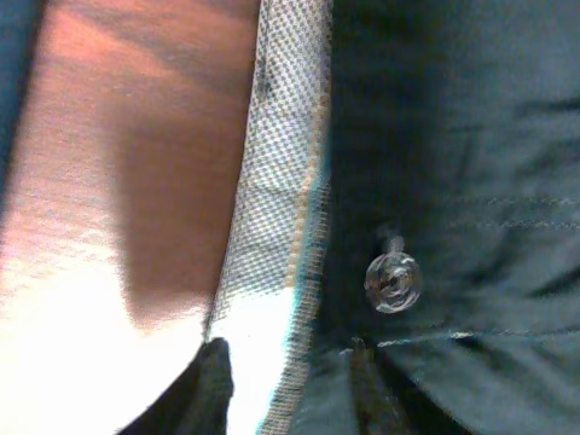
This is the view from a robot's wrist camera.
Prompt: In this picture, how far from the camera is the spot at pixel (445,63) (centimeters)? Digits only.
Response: 11.3

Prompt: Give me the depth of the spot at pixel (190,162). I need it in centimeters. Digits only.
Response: 10.5

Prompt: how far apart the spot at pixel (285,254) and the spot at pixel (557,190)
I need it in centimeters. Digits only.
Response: 9.1

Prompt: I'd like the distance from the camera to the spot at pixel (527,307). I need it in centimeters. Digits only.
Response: 13.0

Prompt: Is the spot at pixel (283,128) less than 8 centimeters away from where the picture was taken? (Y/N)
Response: N.

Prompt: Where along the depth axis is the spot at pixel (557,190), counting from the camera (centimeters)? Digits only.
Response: 12.6

